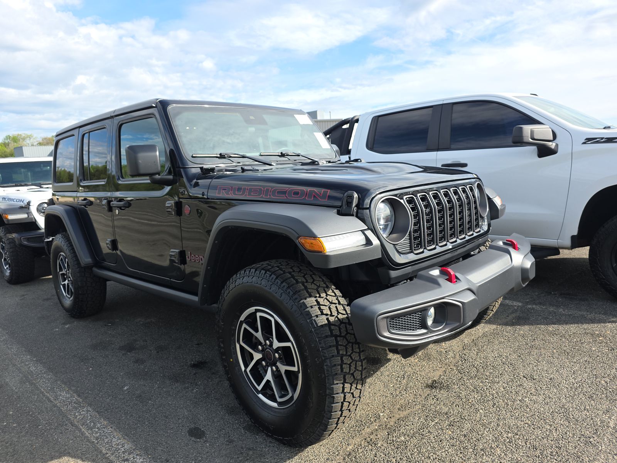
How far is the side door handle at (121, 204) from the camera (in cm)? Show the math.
Opposite edges: (109, 205), (131, 205)
True size ≈ 15.9 cm
Size in the image = 131 − 109 = 22 px
Focal length ≈ 410 px
Depth = focal length × true size / size in the image = 410 × 15.9 / 22 = 296.3 cm
